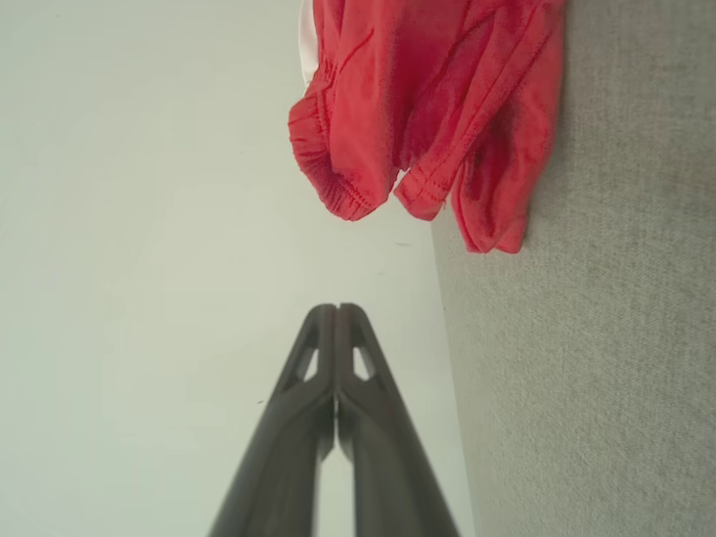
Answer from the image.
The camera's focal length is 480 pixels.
Say the depth of the spot at (356, 290).
Options: 23.9 in | 16.8 in | 33.9 in
-> 23.9 in
How far away does the spot at (115, 292) sit from the point where this was shot?
Options: 22.4 in | 46.8 in
-> 22.4 in
Looking at this photo, what's the depth of the spot at (112, 519)?
Options: 28.3 in | 7.9 in | 15.0 in
-> 28.3 in
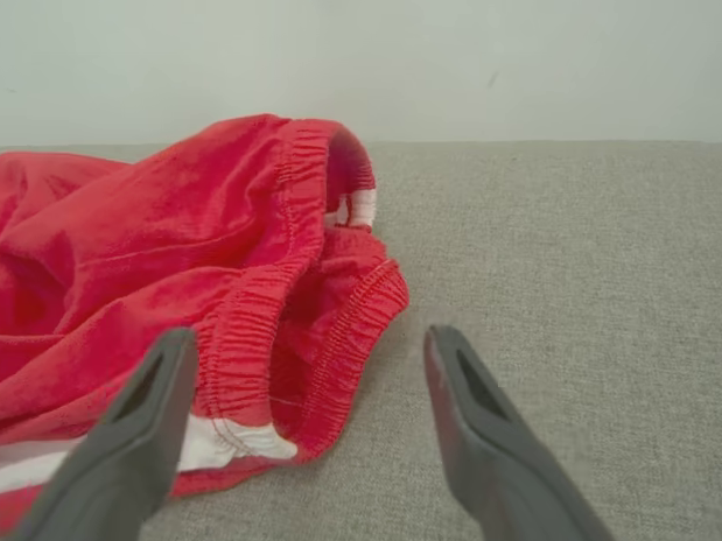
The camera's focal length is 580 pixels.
Say the depth of the spot at (74, 69).
Options: 23.9 in | 39.0 in
-> 23.9 in
How far away does the spot at (293, 500) sit from the point where this was shot?
Options: 2.0 in | 4.5 in | 6.7 in | 3.0 in
-> 6.7 in
Looking at this photo, what's the depth of the spot at (169, 110)?
Options: 23.9 in | 16.6 in | 11.5 in
-> 23.9 in
